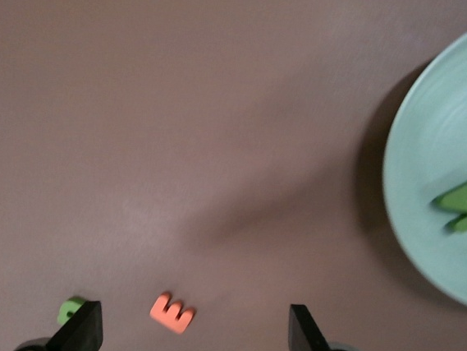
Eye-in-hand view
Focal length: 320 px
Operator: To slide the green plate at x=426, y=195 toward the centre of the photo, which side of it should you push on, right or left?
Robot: right
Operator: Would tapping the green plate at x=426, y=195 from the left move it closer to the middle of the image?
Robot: no
